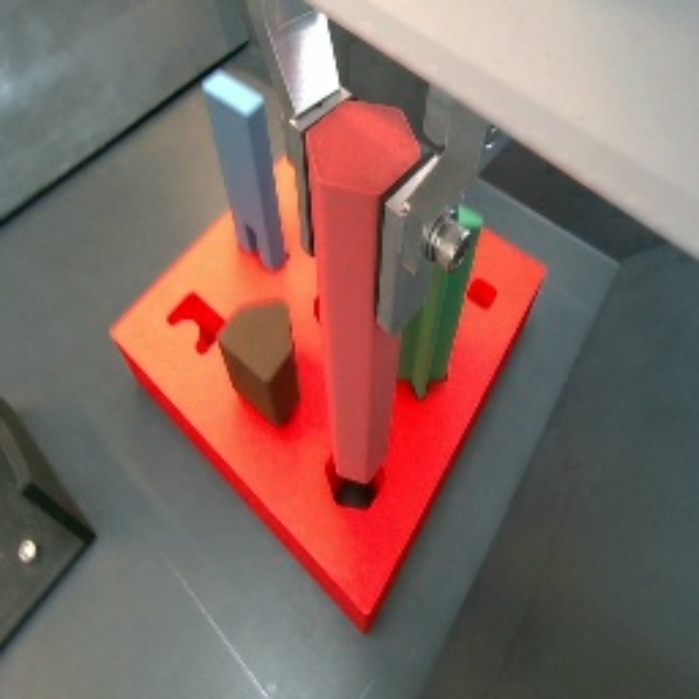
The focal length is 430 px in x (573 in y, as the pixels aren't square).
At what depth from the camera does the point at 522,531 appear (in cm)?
26.5

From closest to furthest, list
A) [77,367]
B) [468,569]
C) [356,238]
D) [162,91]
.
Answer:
[356,238]
[468,569]
[77,367]
[162,91]

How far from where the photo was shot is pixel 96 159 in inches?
18.47

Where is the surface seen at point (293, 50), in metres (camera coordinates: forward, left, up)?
(0.128, 0.015, 0.068)

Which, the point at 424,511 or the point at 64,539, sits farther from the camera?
the point at 64,539

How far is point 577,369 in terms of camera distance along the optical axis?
0.328 m

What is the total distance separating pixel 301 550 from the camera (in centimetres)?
24.5

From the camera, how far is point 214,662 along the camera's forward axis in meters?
0.255

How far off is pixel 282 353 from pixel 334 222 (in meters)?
0.113

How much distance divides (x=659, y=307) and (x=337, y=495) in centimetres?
25.4

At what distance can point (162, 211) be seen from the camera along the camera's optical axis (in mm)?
429

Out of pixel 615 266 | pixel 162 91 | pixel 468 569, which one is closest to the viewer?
pixel 468 569

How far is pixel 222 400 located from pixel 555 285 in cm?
29.2

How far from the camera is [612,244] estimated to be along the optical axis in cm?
38.1

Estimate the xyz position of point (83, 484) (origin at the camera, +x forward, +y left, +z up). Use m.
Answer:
(0.306, 0.187, -0.074)

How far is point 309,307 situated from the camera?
0.308 metres

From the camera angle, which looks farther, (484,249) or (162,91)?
(162,91)

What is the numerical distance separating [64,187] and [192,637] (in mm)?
384

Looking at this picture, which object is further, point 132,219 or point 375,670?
point 132,219

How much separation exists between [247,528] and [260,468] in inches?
2.14

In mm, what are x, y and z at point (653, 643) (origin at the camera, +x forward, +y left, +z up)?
(180, -133, -94)

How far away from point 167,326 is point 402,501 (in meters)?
0.186

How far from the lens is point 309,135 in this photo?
0.130 meters
